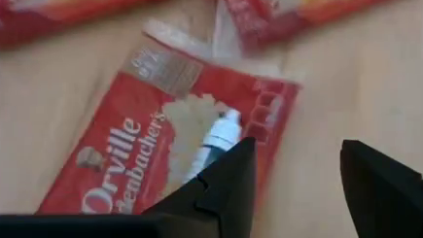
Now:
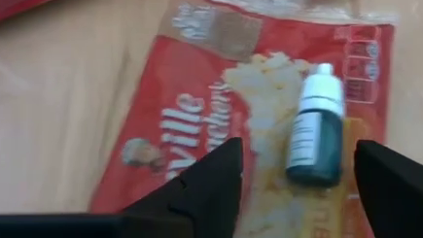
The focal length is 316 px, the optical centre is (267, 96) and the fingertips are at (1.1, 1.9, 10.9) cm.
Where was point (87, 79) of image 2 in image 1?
[67, 94]
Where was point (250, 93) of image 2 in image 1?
[178, 124]
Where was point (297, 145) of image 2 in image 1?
[192, 169]
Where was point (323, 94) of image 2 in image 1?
[221, 135]
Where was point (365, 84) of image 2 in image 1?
[263, 129]
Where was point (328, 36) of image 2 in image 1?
[248, 86]
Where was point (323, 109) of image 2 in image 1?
[217, 146]
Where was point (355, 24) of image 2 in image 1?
[271, 79]
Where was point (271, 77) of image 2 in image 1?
[197, 113]
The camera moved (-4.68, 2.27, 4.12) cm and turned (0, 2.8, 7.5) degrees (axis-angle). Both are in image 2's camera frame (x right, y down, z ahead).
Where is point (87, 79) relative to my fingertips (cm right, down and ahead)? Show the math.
In image 1: (67, 94)
Lens distortion: small
With the camera's turn undone = (67, 94) rotated by (0, -2.8, -7.5) degrees = (46, 122)
Shift in y = 122 − 79 = 43 px
Pixels from centre = 122 − 96 = 26 px
Depth = (focal length × move down − pixels from centre × move ahead) / shift = (316 × 2.27 − 26 × 4.12) / 43 = (717.32 − 107.12) / 43 = 610.2 / 43 = 14.2 cm
Right of the camera = (x − centre x) × depth / focal length = (87 − 267) × 14.2 / 316 = -8.1 cm
Down from the camera = (y − centre y) × depth / focal length = (79 − 96) × 14.2 / 316 = -0.8 cm
Offset = (right, down, depth) − fingertips = (-8.1, -0.8, 14.2) − (1.1, 1.9, 10.9) = (-9.2, -2.7, 3.3) cm
Would closing now pinch that exact spot? no
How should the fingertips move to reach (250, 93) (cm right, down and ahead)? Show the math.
In image 1: (178, 124)
Lens distortion: small
With the camera's turn undone = (178, 124) rotated by (0, -2.8, -7.5) degrees = (166, 137)
Shift in x = 166 − 250 = -84 px
Pixels from centre = 166 − 267 = -101 px
Depth = (focal length × move right − pixels from centre × move ahead) / shift = (316 × (-4.68) − (-101) × 4.12) / (-84) = (-1478.88 − (-416.12)) / (-84) = -1062.76 / (-84) = 12.7 cm
Right of the camera = (x − centre x) × depth / focal length = (250 − 267) × 12.7 / 316 = -0.7 cm
Down from the camera = (y − centre y) × depth / focal length = (93 − 96) × 12.7 / 316 = -0.1 cm
Offset = (right, down, depth) − fingertips = (-0.7, -0.1, 12.7) − (1.1, 1.9, 10.9) = (-1.8, -2.0, 1.8) cm
Would closing now pinch that exact spot? no
